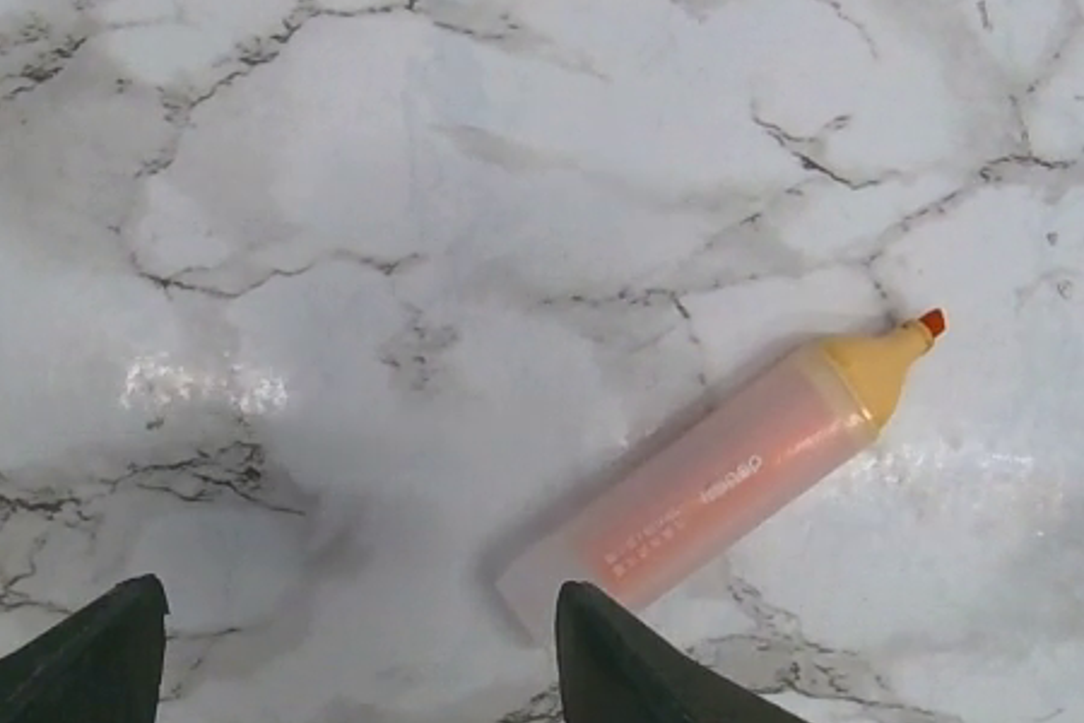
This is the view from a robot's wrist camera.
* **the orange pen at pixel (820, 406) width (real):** 2.3 centimetres.
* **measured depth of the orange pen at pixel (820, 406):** 18.1 centimetres.
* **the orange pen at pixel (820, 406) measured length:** 10.4 centimetres.
